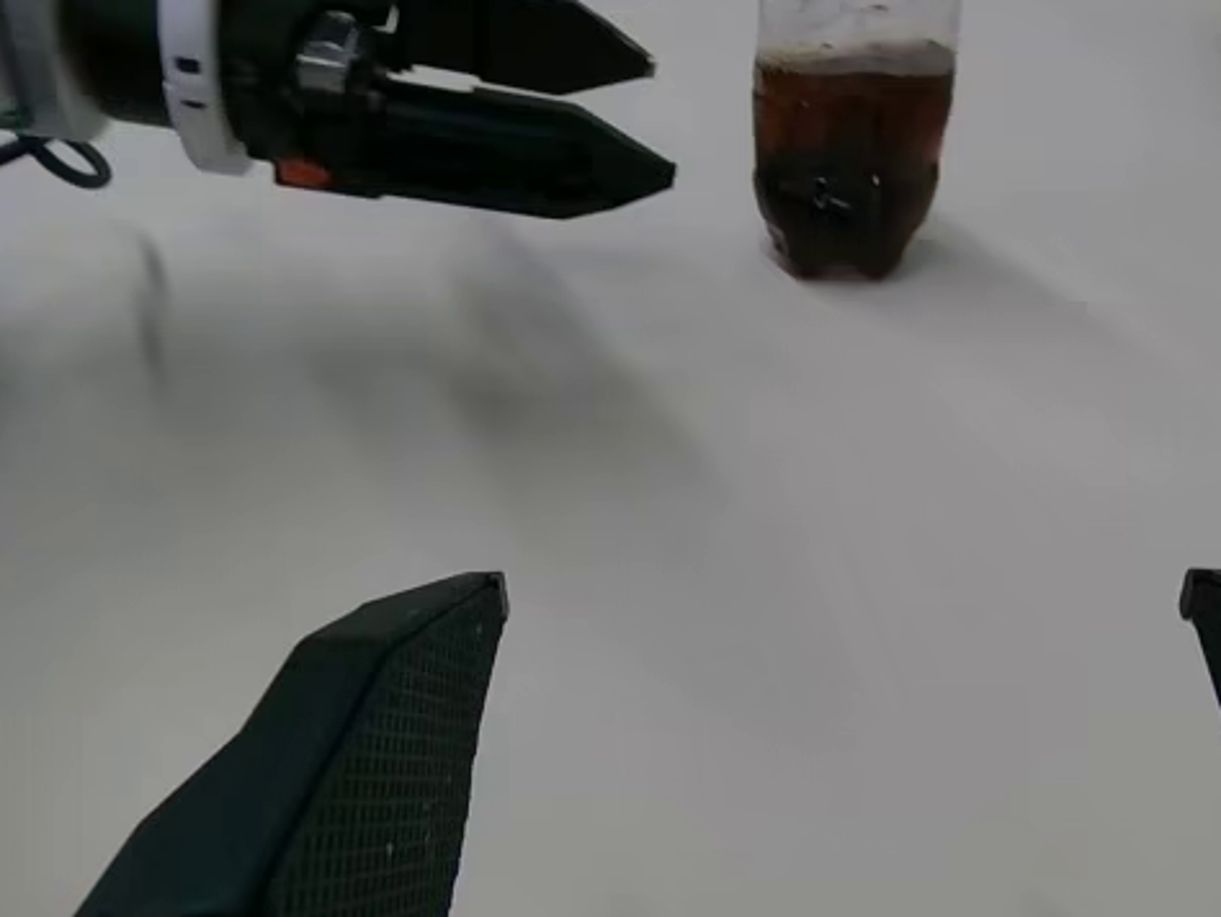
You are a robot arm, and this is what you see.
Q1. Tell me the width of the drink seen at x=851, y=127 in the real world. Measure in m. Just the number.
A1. 0.064

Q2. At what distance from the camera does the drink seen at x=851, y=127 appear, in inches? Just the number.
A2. 13.3

